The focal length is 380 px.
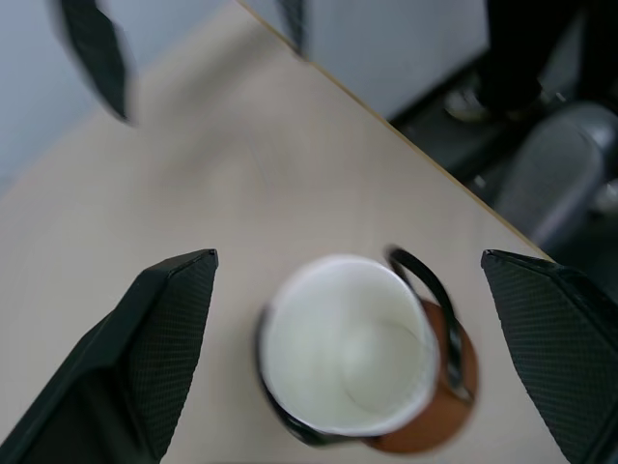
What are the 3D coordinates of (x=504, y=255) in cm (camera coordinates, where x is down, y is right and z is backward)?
(0.6, 4.9, -9.5)

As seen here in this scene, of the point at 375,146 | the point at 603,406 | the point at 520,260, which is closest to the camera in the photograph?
the point at 603,406

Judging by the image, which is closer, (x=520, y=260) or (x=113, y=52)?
(x=520, y=260)

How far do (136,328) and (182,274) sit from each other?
0.74 inches

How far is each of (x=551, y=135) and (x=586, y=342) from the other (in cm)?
42.9

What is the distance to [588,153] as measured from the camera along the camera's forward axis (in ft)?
1.295

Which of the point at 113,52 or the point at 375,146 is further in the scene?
the point at 375,146

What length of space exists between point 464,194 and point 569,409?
254 mm

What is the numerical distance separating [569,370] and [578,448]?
13mm

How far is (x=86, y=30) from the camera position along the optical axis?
0.154m

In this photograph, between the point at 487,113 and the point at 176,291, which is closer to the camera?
the point at 176,291

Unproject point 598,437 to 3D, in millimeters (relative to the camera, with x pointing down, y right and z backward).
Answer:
(35, 49, -64)

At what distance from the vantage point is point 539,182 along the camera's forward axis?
1.443ft

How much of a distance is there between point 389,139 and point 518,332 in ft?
0.944

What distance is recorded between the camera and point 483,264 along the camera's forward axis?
106 millimetres

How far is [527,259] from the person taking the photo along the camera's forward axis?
89 millimetres

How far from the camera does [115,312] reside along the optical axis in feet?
0.216

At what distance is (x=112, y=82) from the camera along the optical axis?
16.0 centimetres

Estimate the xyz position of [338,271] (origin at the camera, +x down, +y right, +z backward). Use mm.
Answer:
(20, 16, -203)

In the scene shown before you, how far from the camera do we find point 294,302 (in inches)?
7.87

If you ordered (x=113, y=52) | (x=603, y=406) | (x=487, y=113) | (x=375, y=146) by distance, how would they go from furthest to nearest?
(x=487, y=113) → (x=375, y=146) → (x=113, y=52) → (x=603, y=406)

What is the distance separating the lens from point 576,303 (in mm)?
68

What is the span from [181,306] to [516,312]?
0.075m
